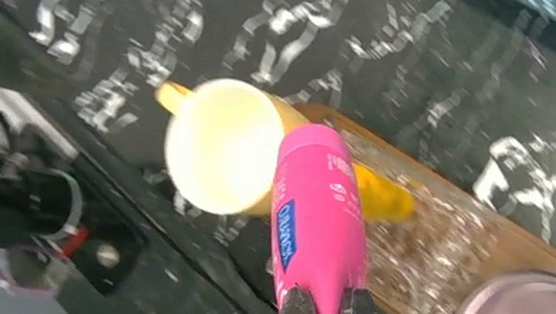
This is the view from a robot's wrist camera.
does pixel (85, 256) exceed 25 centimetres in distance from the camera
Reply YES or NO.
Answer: YES
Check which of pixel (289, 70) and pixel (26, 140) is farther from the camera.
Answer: pixel (26, 140)
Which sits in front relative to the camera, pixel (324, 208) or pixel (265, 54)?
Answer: pixel (324, 208)
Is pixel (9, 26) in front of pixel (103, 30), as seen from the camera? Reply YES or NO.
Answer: YES
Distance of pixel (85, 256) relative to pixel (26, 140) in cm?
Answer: 14.2 centimetres
